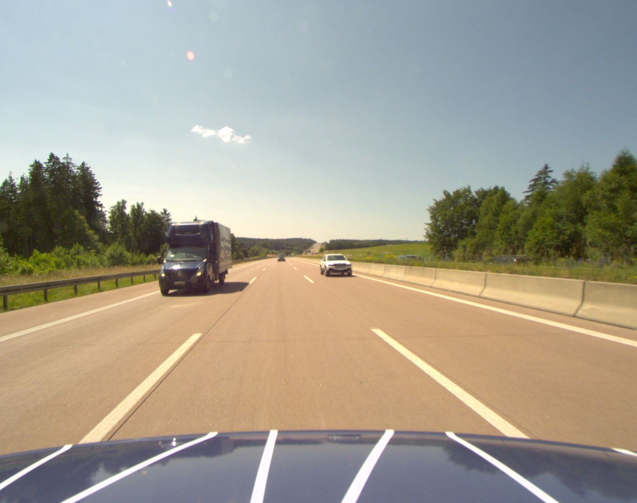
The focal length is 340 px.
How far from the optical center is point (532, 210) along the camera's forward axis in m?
61.1

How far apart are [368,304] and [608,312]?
5.55 metres

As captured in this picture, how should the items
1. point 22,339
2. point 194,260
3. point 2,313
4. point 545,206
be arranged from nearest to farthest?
point 22,339, point 2,313, point 194,260, point 545,206

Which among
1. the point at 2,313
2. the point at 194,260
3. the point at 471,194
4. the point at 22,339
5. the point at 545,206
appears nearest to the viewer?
the point at 22,339

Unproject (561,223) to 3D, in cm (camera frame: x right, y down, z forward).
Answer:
(3121, -352, 5012)

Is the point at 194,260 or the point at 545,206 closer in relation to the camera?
the point at 194,260

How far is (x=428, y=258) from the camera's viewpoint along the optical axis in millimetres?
18772

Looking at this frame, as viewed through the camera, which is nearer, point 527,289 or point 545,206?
point 527,289

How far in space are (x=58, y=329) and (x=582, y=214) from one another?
58.4 metres

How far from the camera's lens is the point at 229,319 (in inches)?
344

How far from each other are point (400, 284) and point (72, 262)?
55721 mm

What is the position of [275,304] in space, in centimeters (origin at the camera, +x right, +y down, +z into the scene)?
(-153, 177, 1126)

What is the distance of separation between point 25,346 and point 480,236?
7681 cm

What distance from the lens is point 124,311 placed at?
10.1 metres

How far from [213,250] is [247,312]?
21.8ft

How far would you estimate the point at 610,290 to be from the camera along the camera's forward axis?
25.8 feet

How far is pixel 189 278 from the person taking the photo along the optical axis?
43.5 ft

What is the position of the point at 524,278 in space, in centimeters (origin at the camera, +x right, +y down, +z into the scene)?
(569, 77, 1060)

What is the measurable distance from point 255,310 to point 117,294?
895 centimetres

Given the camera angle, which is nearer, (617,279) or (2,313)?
(617,279)

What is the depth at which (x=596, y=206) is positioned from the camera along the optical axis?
1749 inches

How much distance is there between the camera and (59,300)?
12.9m

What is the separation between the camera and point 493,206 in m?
70.8
